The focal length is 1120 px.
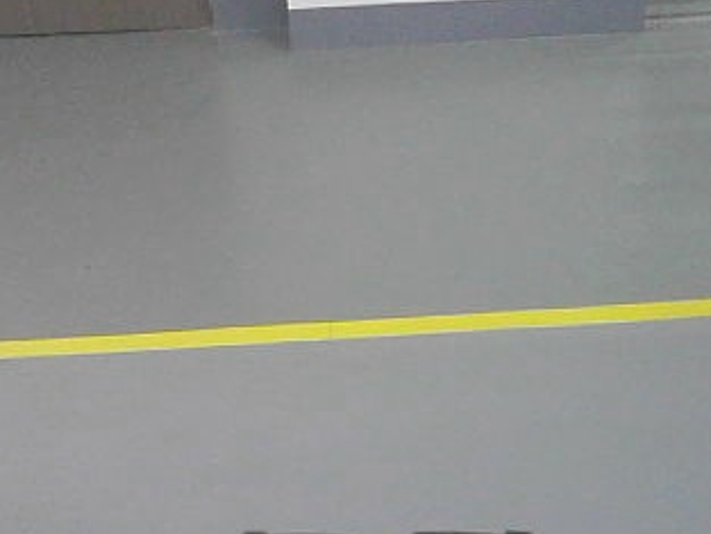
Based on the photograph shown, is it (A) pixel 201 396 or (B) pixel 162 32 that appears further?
(B) pixel 162 32

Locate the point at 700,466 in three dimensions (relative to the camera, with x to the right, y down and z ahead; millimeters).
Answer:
(453, 262, 1444)

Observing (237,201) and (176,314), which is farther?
(237,201)

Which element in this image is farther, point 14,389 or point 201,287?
point 201,287

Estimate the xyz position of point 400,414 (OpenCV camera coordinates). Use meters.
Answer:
(0.065, 0.212, 1.593)

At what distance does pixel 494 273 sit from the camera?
1926mm

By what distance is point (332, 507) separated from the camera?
4.688ft

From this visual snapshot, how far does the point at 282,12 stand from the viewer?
10.561ft

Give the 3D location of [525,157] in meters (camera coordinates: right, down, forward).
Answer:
(0.356, -0.227, 2.337)

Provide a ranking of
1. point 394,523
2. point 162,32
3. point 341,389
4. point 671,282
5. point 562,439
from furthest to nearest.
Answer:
point 162,32 > point 671,282 > point 341,389 > point 562,439 > point 394,523

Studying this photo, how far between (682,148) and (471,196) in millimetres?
481

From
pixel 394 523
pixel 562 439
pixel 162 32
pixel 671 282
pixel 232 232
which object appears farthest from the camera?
pixel 162 32

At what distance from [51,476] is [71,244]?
70.0 centimetres

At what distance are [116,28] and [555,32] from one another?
1.24 meters

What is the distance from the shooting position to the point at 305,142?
249.3cm

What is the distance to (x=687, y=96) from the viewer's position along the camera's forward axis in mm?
2569

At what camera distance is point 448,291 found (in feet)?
6.17

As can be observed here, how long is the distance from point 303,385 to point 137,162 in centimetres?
96.4

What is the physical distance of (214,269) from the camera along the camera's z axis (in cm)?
201.4

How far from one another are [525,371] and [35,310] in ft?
2.78

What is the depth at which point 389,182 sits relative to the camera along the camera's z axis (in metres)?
2.27

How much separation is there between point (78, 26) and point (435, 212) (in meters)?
1.58

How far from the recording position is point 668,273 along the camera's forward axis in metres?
1.88
